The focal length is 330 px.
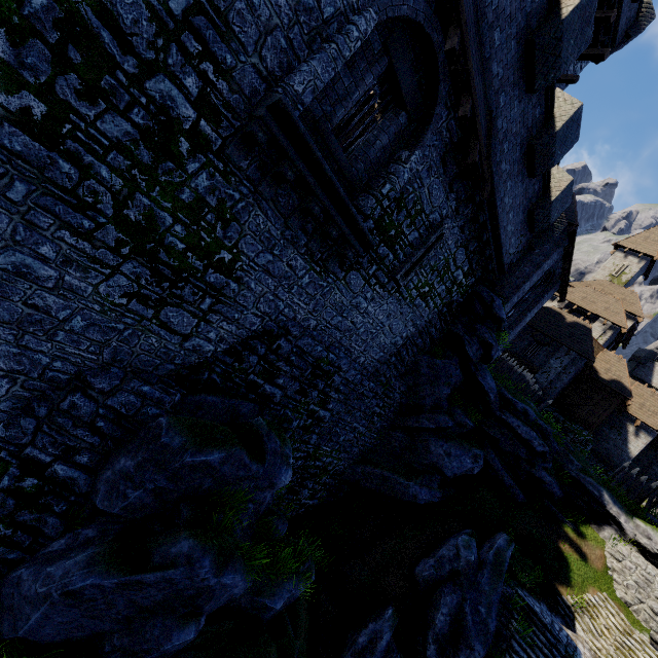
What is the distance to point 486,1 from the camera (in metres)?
6.83

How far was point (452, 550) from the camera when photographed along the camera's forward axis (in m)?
12.9

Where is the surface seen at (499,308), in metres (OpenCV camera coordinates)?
(7.54, -0.89, 14.58)

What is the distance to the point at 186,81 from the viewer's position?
5.13 m

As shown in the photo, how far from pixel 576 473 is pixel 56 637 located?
75.2ft

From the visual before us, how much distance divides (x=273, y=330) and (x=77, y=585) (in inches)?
243

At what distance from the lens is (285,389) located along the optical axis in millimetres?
10047

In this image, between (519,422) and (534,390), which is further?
(534,390)

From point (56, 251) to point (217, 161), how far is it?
3.07 m

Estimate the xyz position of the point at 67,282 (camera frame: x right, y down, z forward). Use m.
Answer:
(-4.54, -0.81, 5.71)

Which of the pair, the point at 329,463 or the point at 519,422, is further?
the point at 519,422

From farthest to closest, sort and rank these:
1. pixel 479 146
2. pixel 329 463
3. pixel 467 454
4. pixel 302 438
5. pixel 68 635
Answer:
pixel 467 454 → pixel 329 463 → pixel 302 438 → pixel 479 146 → pixel 68 635

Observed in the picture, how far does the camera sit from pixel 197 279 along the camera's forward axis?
703 cm

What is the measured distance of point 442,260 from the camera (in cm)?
1195

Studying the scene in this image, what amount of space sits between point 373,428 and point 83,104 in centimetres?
1412

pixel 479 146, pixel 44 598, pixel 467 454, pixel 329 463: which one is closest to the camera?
pixel 44 598

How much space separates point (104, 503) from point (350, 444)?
9.90 meters

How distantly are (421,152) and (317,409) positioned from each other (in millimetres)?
8462

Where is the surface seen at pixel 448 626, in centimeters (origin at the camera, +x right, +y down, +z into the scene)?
(426, 1059, 1171)

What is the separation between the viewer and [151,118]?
202 inches

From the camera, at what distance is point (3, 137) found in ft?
14.4

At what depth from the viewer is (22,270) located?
17.3 feet

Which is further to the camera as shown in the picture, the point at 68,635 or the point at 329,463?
the point at 329,463
